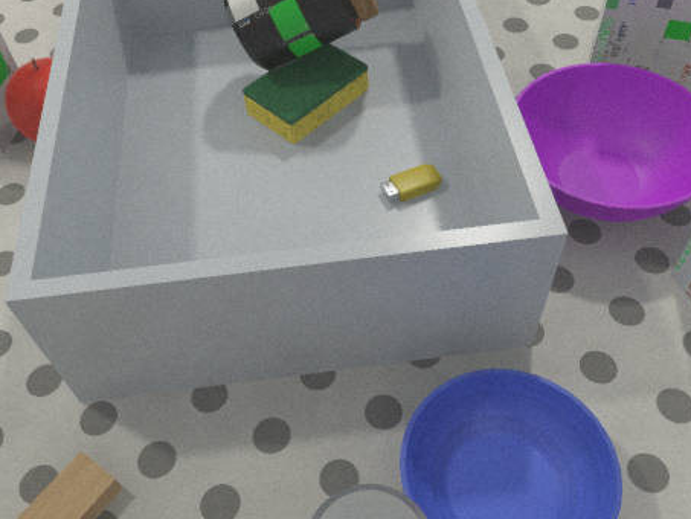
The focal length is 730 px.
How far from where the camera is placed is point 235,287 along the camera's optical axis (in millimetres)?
395

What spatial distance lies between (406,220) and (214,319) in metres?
0.193

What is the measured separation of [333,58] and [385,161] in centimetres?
10.9

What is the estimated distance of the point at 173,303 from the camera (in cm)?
39.9

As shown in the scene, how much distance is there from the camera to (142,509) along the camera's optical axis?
1.422 ft

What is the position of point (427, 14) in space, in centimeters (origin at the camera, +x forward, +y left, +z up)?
(64.5, -7.3, 21.8)

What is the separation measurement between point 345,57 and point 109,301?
0.333 meters

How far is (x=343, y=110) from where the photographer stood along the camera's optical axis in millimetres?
629

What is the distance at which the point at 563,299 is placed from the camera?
0.508m

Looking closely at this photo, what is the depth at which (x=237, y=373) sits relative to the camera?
1.542 feet

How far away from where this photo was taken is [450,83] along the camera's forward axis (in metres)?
0.585

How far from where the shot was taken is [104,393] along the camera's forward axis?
1.542ft

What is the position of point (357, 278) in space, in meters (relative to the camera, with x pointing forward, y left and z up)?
(0.402, -0.007, -0.011)
